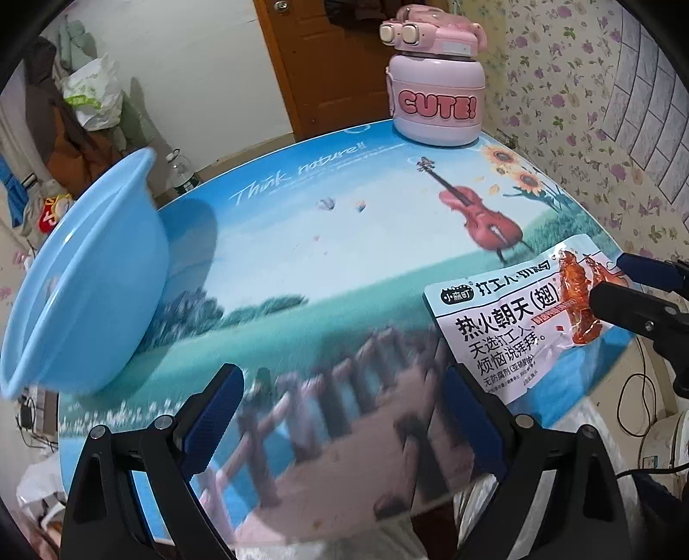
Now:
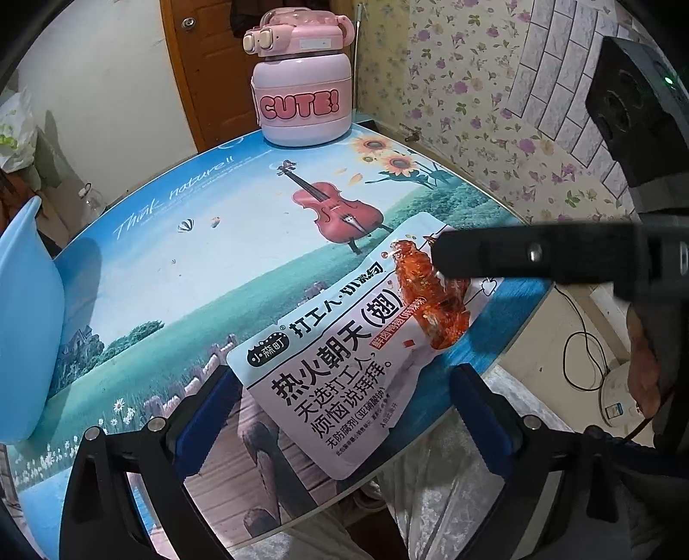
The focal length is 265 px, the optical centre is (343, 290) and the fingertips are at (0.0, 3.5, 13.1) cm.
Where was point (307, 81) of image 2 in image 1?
[449, 83]
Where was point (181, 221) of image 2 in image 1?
[320, 198]
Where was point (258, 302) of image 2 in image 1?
[417, 294]
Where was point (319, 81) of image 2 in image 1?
[459, 86]
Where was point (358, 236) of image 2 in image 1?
[503, 247]
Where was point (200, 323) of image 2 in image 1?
[354, 306]
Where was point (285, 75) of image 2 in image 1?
[428, 73]
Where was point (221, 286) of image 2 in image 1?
[373, 273]
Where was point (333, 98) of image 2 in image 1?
[472, 105]
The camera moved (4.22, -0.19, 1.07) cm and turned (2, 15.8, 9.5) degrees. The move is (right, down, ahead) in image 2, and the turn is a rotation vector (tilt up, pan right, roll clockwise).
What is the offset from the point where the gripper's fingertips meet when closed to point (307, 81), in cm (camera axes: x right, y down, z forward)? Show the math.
Same point in image 1: (449, 83)
Lens distortion: too large to triangulate
Estimated depth ≈ 17.7 cm
Right of the camera ≈ -3.2 cm
Down from the camera ≈ -18.4 cm
Offset = (right, down, depth) − fingertips = (-3.2, -18.4, 17.7) − (0.0, 3.5, 13.1) = (-3.2, -21.9, 4.6) cm
Between the fingers? no
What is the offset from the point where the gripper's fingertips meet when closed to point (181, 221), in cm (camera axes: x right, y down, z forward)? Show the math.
Same point in image 1: (320, 198)
Lens distortion: too large to triangulate
Estimated depth ≈ 17.0 cm
Right of the camera ≈ -12.3 cm
Down from the camera ≈ -5.3 cm
Offset = (right, down, depth) − fingertips = (-12.3, -5.3, 17.0) − (0.0, 3.5, 13.1) = (-12.3, -8.8, 3.9) cm
Between the fingers? no
